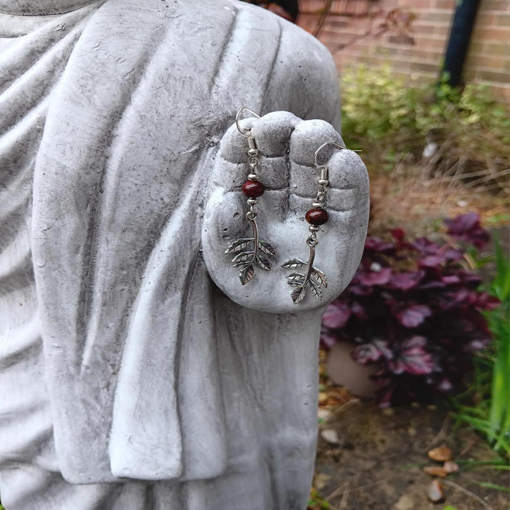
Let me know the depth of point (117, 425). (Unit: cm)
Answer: 30.5cm.
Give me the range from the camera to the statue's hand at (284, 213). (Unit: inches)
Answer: 11.2in.
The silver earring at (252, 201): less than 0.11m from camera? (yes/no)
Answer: No.
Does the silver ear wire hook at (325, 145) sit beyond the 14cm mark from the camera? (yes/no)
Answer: Yes.
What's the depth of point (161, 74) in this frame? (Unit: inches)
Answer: 11.1in.
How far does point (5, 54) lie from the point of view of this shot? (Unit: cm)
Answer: 28.5cm.
